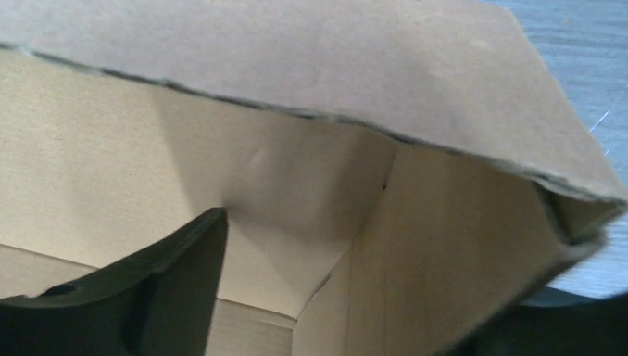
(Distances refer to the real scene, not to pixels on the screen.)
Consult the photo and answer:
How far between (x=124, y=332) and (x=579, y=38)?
300 mm

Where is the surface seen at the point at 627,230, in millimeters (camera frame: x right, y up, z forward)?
(188, -31, 240)

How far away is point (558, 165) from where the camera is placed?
0.07 m

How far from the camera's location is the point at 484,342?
0.07 meters

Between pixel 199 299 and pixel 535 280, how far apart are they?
0.291 feet

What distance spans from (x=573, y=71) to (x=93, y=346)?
292 millimetres

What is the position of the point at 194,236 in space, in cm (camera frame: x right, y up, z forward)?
(-3.4, -1.7, 11.4)

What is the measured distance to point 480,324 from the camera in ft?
0.23

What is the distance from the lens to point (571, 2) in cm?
25.9

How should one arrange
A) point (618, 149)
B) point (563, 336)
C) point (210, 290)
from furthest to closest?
point (618, 149) → point (210, 290) → point (563, 336)

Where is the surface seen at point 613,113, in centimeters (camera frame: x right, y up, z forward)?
(18.8, 4.0, 24.9)

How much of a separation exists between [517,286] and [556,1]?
10.53 inches

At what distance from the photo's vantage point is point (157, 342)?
3.36 inches

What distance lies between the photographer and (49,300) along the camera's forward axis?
6.4 centimetres

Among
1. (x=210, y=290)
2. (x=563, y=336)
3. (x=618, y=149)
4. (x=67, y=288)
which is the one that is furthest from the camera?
(x=618, y=149)

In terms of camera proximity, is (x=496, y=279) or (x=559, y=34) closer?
(x=496, y=279)

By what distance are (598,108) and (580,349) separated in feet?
0.84

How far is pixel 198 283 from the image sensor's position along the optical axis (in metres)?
0.12

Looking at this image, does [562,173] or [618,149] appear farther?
[618,149]

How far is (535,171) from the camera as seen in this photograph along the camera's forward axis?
0.07 m

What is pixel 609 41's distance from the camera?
255 mm

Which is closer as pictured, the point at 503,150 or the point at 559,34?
the point at 503,150

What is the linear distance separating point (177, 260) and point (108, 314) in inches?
1.25
